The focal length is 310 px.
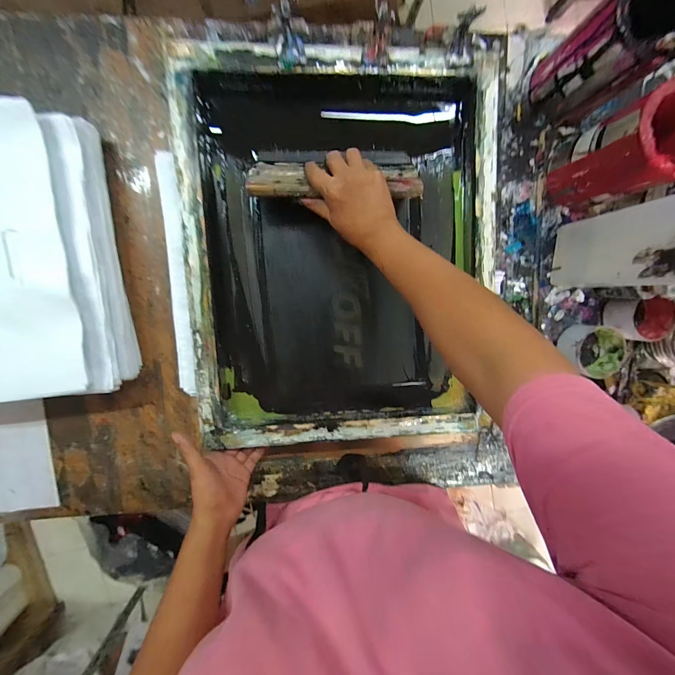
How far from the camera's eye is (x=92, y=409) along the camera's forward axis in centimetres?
49.3

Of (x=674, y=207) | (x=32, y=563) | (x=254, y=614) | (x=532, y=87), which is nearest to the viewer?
(x=254, y=614)

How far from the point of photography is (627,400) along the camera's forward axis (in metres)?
0.536

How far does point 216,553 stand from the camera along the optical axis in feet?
1.287

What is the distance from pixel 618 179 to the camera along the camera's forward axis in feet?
1.303

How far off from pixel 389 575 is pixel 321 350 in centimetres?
32.3

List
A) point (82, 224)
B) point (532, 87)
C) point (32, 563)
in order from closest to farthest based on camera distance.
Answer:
point (82, 224), point (532, 87), point (32, 563)

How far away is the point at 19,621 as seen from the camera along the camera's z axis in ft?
4.233

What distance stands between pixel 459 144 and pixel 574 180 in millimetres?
173

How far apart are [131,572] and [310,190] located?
155.2cm

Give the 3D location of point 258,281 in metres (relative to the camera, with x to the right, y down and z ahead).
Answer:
(-0.125, -0.088, 0.487)

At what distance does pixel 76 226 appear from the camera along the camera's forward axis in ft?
1.317

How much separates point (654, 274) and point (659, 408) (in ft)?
1.040

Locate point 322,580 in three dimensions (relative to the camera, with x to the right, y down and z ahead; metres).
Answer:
(-0.013, 0.208, 0.263)

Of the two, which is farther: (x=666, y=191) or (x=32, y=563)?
(x=32, y=563)

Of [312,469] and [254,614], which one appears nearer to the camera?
[254,614]

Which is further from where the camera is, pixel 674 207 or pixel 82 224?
pixel 82 224

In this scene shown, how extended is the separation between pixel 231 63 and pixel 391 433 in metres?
0.572

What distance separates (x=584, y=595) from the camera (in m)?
0.159

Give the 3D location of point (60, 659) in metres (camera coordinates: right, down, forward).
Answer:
(-1.074, 1.249, 1.194)

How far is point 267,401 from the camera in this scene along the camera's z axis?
0.504m

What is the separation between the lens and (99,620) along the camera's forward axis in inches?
52.54

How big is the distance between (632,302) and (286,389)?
0.560m
